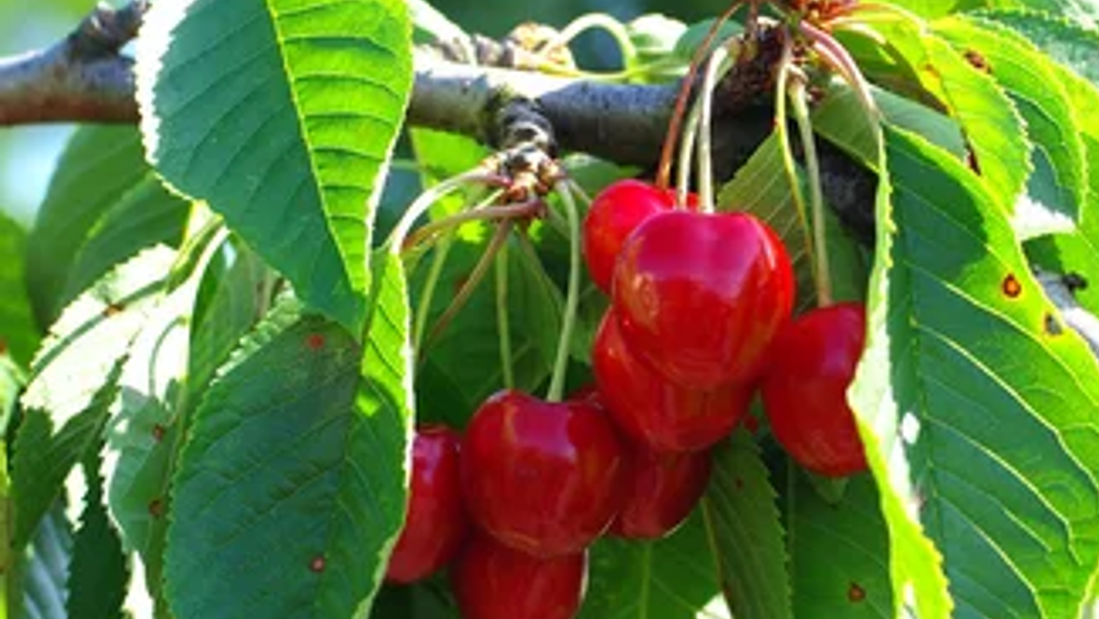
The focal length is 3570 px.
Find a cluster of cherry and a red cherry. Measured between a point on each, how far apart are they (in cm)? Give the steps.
Cluster of cherry: at (630, 414), depth ≈ 46.8 cm
Red cherry: at (705, 295), depth ≈ 44.9 cm
Gap across the image ≈ 1.7 cm
Depth gap = 46.8 - 44.9 = 1.9 cm
Total distance = √(gap across the image² + depth gap²) = √(1.7² + 1.9²) = 2.5 cm
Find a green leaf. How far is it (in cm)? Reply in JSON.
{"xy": [982, 475], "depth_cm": 43.7}
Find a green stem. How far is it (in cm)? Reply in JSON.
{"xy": [813, 194], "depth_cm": 47.2}
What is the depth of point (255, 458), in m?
0.449
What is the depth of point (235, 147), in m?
0.451
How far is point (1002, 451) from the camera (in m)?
0.438
